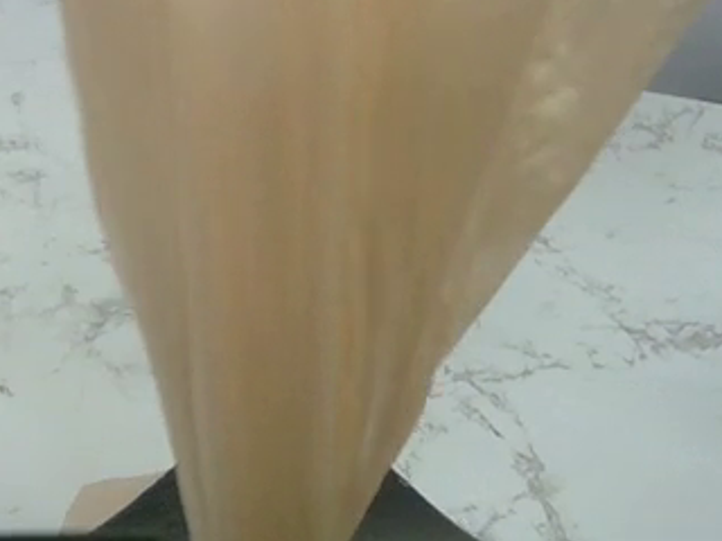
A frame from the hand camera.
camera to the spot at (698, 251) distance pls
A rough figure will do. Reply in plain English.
Relative to the camera, the spot at (698, 251) sits at a depth of 48cm.

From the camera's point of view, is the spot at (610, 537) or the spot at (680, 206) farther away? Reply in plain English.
Of the spot at (680, 206) and the spot at (610, 537), the more distant from the viewpoint is the spot at (680, 206).

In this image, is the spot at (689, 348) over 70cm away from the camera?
No.

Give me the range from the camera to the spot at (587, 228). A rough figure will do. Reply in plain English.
As far as I can tell, the spot at (587, 228) is 49cm from the camera.

